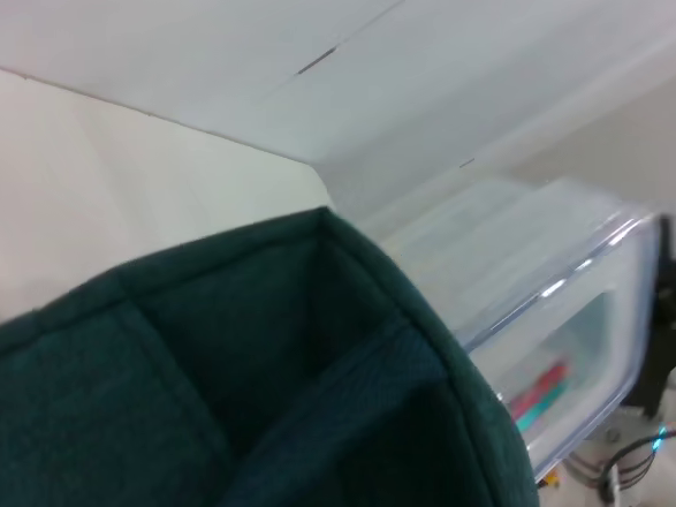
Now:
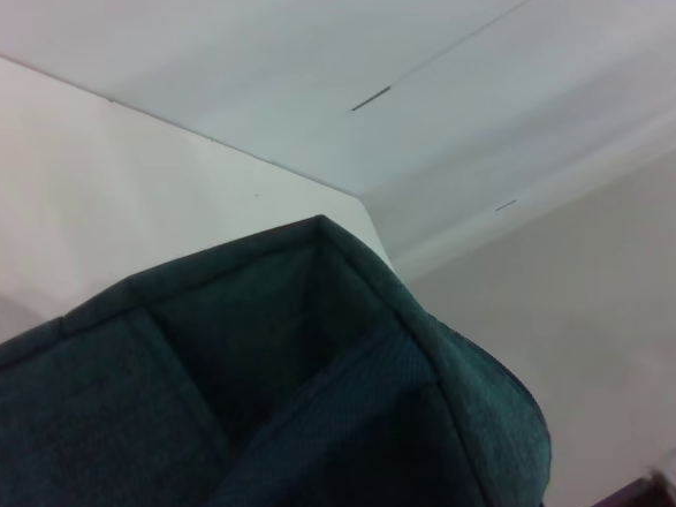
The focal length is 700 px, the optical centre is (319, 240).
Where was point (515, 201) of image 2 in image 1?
[473, 158]
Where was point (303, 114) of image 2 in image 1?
[241, 82]
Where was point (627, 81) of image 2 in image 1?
[579, 31]
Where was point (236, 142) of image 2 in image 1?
[172, 114]
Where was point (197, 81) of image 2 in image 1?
[118, 51]
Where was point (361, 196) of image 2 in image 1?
[313, 162]
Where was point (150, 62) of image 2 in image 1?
[61, 34]
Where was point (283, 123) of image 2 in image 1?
[221, 92]
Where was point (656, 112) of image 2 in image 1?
[611, 62]
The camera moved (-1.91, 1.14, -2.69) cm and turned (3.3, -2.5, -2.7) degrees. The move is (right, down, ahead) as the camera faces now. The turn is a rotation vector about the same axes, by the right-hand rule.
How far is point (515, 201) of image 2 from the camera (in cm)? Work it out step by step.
Match in image 1: (473, 158)
Lens distortion: small
Without the rotation = (473, 158) rotated by (-3.3, 2.5, 2.7) degrees = (507, 206)
Parallax in x = 507 - 515 = -8 px, too small to triangulate
Depth: about 121.1 cm
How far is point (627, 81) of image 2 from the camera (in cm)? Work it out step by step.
Match in image 1: (579, 31)
Lens distortion: small
Without the rotation = (579, 31) rotated by (-3.3, 2.5, 2.7) degrees = (619, 84)
Parallax in x = 619 - 627 = -8 px, too small to triangulate
Depth: about 84.0 cm
